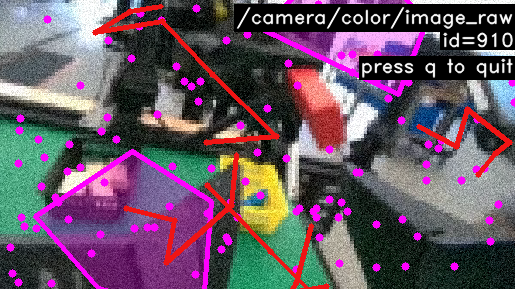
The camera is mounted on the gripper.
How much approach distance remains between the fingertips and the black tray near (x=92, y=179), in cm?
In the pointing direction, the distance still to close between the jaws and the black tray near (x=92, y=179) is 29.7 cm.
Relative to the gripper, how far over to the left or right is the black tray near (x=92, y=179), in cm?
The side-to-side move that centers the gripper on the black tray near (x=92, y=179) is 27.4 cm to the left.
